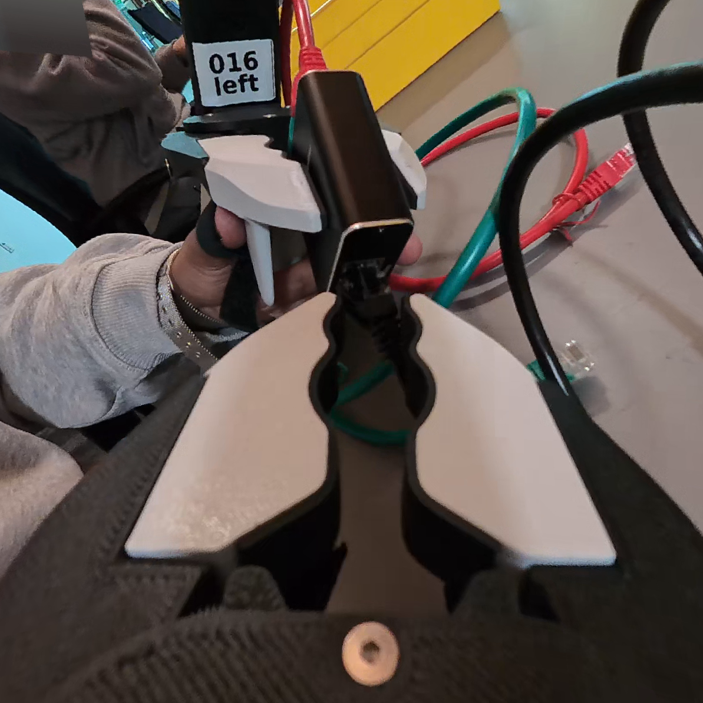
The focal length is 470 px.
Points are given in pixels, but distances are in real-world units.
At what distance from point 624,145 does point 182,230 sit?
0.97m

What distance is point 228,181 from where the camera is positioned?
153 mm

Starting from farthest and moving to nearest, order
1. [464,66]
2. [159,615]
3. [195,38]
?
[464,66] > [195,38] > [159,615]

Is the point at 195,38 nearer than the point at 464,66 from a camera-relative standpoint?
Yes

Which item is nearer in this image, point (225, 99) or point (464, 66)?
point (225, 99)

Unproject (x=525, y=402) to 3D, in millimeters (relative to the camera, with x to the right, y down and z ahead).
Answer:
(33, 9, 90)

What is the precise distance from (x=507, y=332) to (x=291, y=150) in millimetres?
119

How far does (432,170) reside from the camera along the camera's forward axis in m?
0.33

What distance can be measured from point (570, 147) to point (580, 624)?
0.27 meters

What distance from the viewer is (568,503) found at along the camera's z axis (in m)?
0.07

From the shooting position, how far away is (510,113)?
321 millimetres

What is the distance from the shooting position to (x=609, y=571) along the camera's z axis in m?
0.06

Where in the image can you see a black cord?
[384,329]

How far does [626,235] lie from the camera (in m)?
0.20

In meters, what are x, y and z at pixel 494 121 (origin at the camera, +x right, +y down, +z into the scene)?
(0.096, -0.154, 0.302)

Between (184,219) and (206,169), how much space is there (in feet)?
3.23

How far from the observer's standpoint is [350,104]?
0.14 meters

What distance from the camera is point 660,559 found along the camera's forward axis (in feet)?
0.21
